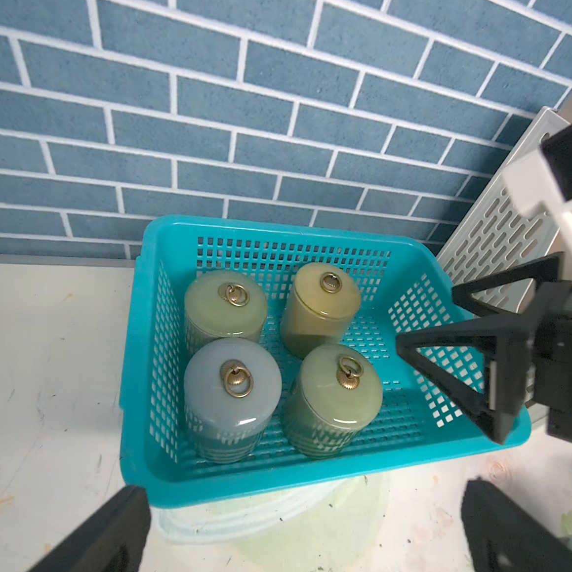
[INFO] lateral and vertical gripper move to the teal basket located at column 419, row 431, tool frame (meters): 0.14 right, 0.22 down
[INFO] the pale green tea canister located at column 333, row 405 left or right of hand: right
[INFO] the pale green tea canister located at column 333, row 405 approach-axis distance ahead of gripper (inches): 6
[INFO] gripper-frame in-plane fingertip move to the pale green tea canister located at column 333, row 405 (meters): 0.02 right, 0.12 down
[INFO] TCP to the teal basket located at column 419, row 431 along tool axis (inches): 9
